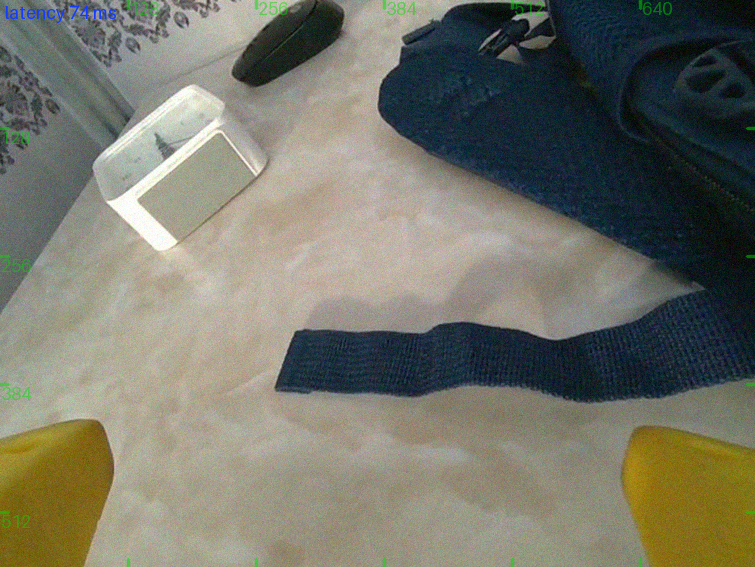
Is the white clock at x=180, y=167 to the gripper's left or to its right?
That's left.
